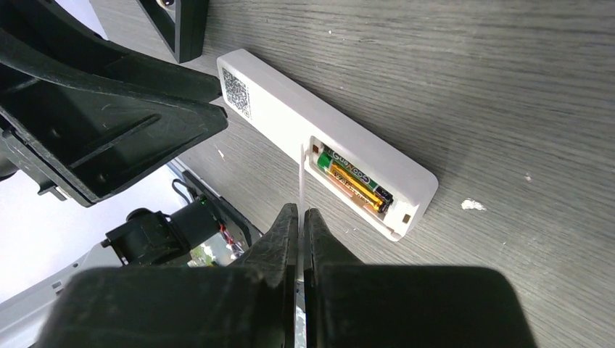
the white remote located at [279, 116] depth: 0.171 meters.
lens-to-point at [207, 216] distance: 0.475 meters.
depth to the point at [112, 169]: 0.172 meters.
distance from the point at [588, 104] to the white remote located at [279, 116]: 0.127 meters.
